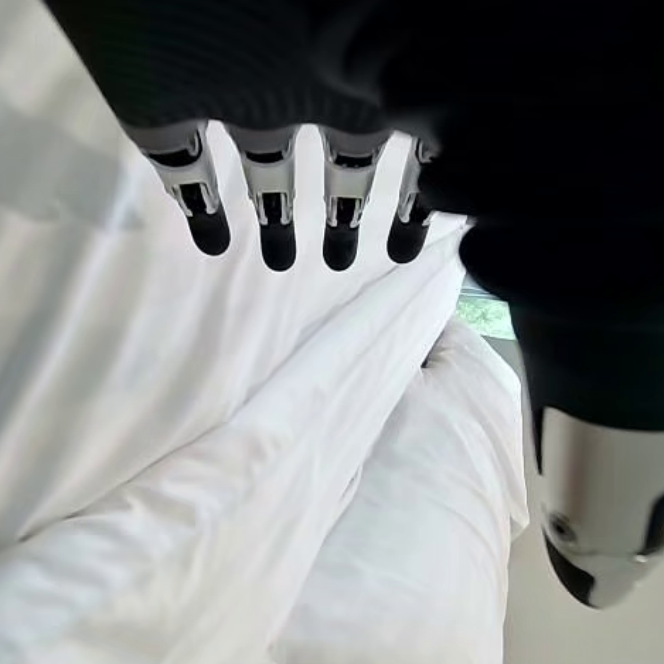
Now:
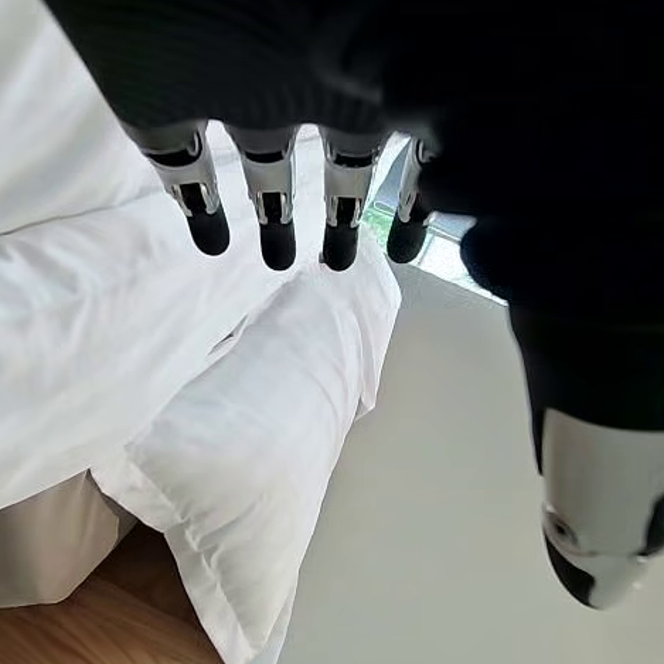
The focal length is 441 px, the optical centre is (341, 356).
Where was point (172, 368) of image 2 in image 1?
[300, 550]
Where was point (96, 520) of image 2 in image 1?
out of view
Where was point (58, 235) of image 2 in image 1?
[176, 469]
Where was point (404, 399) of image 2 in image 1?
hidden
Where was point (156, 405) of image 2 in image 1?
[290, 595]
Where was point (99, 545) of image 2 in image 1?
out of view
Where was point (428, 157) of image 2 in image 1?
on the gripper
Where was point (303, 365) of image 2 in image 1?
[436, 498]
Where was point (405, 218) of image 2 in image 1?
on the gripper
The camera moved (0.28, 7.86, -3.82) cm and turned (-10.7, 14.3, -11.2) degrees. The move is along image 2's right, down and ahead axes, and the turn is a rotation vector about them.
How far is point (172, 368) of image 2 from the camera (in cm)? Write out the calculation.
Same point in image 1: (300, 550)
Lens distortion: small
With the camera's turn undone = (300, 550) rotated by (10.7, -14.3, 11.2) degrees = (160, 445)
Disparity in y = 445 − 368 = 77 px
Pixels from centre = 445 − 356 = 89 px
Depth = (focal length × move down − pixels from centre × move ahead) ÷ disparity = (441 × 7.86 − 89 × (-3.82)) ÷ 77 = (3466.26 − (-339.98)) ÷ 77 = 3806.24 ÷ 77 = 49.4 cm
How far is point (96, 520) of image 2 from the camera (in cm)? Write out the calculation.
Same point in image 1: out of view, so can't triangulate
Depth by eye ≈ 49.5 cm
